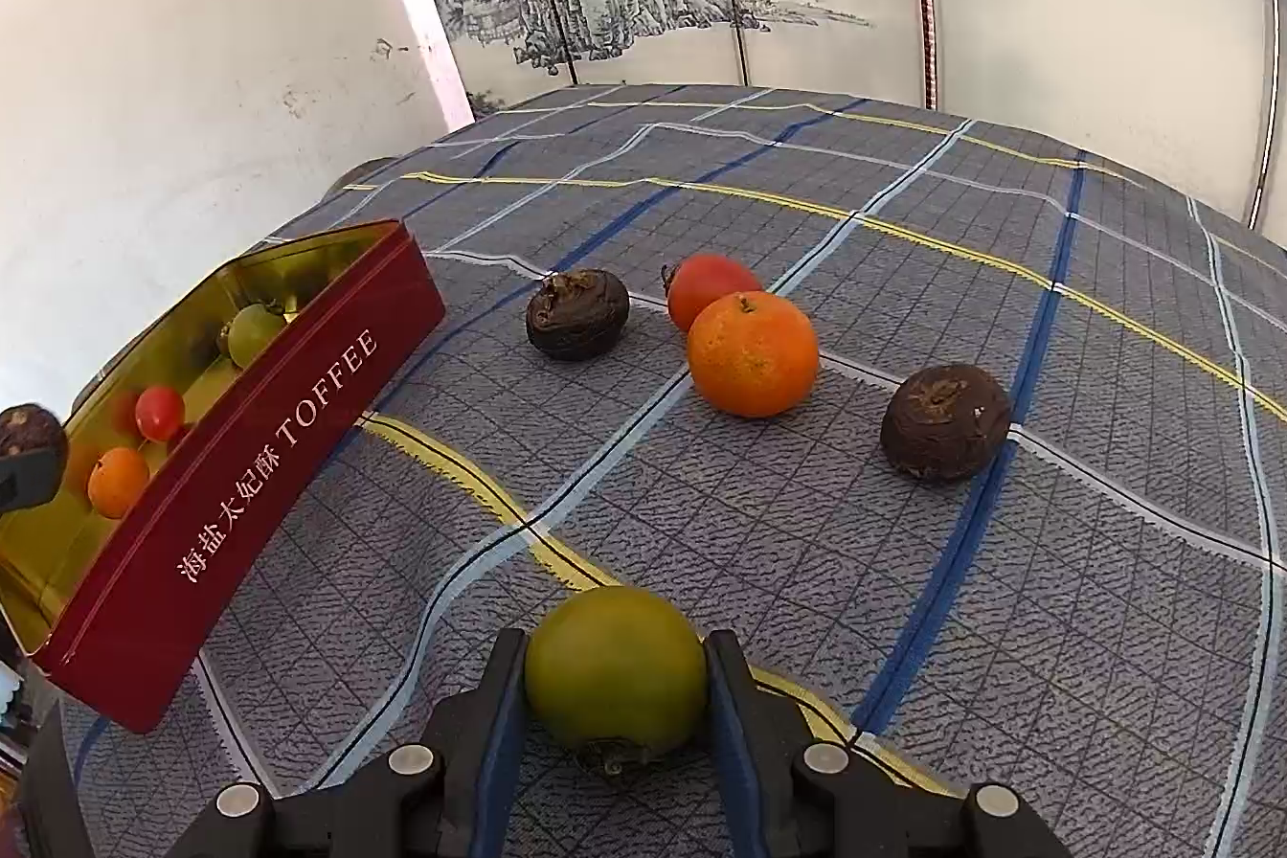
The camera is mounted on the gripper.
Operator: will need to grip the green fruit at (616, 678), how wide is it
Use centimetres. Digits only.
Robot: 3.4
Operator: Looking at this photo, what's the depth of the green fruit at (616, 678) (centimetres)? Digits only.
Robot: 10.1
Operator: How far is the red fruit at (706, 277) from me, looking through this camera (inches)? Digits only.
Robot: 7.4
